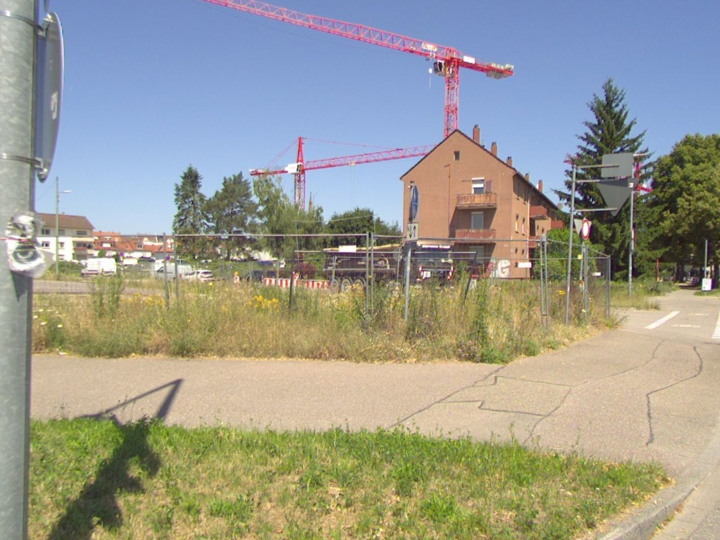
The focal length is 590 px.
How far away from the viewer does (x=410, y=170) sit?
171 ft

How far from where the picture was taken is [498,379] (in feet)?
26.4

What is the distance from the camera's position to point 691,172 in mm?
69171

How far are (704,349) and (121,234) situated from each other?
11.1 meters

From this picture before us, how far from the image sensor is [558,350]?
10522mm

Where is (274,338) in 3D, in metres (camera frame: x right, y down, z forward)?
(-1.37, 1.05, 9.27)

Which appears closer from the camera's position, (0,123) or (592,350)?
(0,123)

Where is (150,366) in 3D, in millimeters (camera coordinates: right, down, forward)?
(-2970, 1325, 8131)

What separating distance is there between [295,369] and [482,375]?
103 inches

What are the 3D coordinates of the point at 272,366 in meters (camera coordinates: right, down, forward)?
(-1.26, 1.33, 8.35)

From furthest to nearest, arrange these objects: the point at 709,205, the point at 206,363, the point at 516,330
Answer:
the point at 709,205, the point at 516,330, the point at 206,363

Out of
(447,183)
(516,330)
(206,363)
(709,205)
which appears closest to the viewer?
(206,363)

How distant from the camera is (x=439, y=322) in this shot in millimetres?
9967

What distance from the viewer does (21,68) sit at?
6.62ft

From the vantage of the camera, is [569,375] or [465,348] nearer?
[569,375]

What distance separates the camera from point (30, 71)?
6.70 feet

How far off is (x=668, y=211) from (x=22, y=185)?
7138 centimetres

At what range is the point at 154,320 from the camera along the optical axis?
941 cm

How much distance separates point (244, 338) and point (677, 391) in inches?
242

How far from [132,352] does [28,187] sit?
7425mm

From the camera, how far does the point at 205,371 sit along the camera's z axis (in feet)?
26.3

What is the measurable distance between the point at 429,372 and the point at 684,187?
73.2 m
